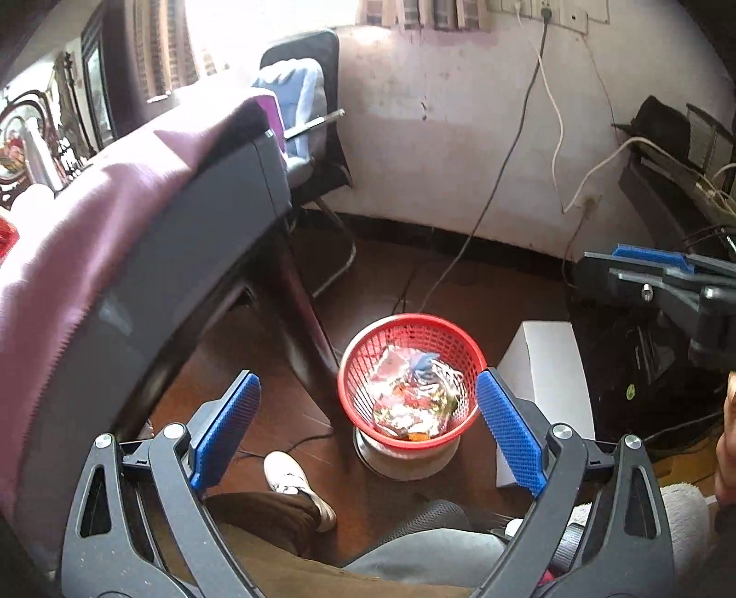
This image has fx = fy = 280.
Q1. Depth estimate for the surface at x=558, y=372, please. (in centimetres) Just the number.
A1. 50.4

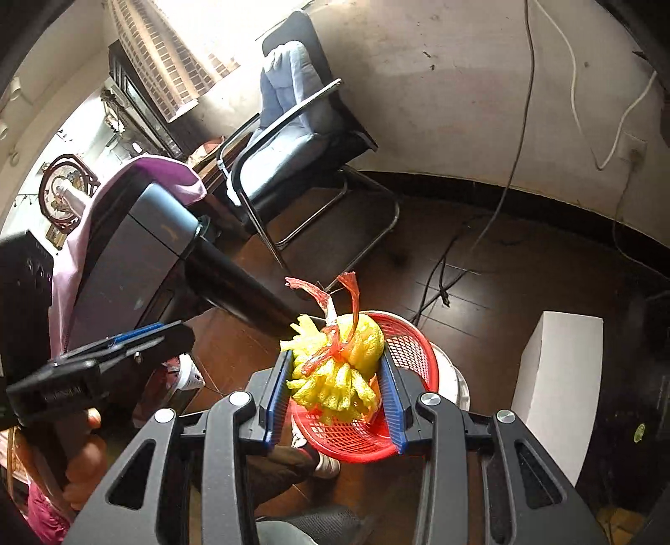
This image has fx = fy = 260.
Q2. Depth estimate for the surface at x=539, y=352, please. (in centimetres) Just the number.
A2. 32.9

